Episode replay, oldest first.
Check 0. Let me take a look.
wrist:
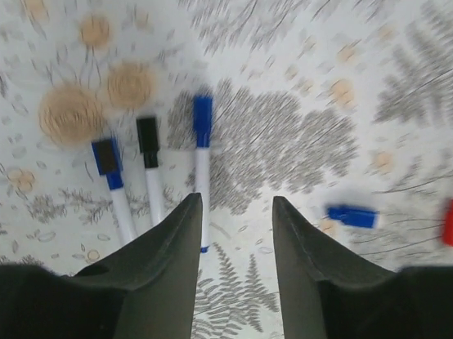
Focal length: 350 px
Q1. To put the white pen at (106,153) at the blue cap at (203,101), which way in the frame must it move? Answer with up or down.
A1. Up.

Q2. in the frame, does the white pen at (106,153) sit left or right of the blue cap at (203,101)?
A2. Left.

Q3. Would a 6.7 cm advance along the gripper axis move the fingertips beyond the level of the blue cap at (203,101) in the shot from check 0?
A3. No.

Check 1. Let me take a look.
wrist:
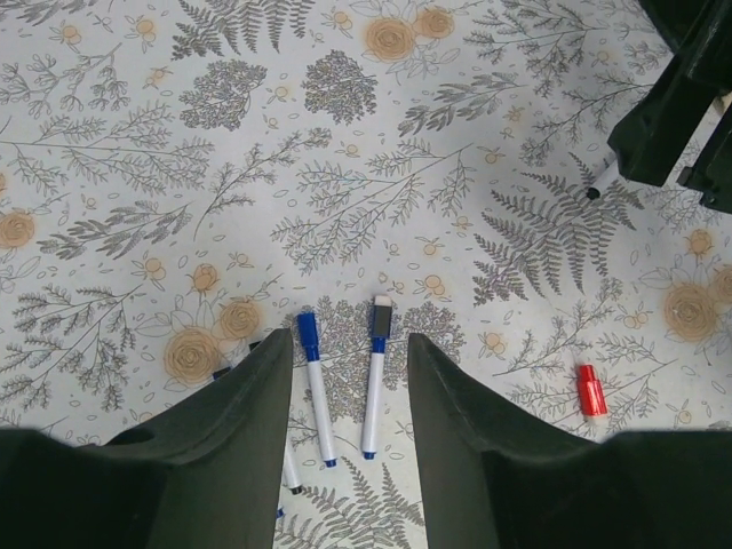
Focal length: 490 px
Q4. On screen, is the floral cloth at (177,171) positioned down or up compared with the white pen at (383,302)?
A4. Up.

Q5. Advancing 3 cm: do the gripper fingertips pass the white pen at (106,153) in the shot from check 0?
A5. No.

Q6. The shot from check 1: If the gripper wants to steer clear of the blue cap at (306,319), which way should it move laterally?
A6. Right.

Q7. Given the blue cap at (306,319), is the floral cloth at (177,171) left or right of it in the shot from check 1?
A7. Left.

